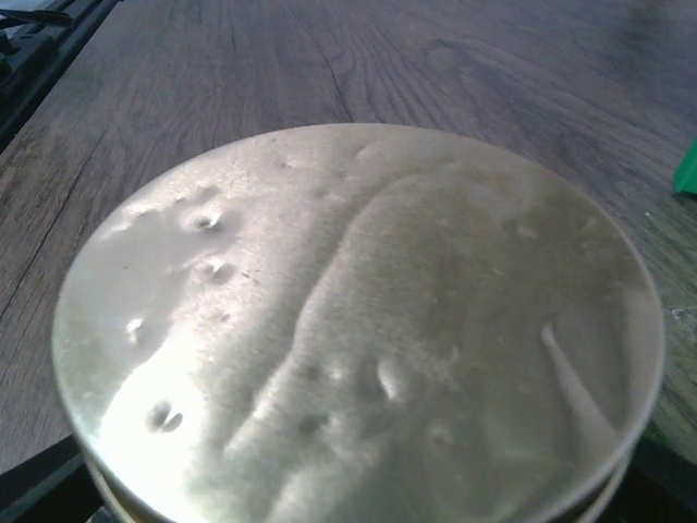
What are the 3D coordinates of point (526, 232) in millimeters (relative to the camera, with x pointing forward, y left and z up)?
(64, -27, 4)

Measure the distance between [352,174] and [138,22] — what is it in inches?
16.86

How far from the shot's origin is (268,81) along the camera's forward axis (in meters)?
0.28

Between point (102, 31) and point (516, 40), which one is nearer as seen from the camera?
point (516, 40)

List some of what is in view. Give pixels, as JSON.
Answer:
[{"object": "gold lid", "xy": [359, 328]}]

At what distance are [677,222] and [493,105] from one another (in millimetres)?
123

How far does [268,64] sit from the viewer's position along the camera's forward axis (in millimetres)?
306

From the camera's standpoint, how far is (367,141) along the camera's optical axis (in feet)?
0.26

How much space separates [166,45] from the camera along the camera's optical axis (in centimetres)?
34.1

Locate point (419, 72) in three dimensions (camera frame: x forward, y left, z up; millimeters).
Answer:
(293, -51, 131)

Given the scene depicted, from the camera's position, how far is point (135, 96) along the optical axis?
26.7 centimetres

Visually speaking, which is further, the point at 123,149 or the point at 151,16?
the point at 151,16

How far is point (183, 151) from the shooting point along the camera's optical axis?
21.4 cm

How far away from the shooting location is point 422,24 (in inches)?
14.89

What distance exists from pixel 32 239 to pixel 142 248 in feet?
0.46

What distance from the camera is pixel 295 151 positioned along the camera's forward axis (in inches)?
3.10

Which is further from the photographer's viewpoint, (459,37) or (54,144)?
(459,37)

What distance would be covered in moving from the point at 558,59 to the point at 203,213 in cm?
33.4
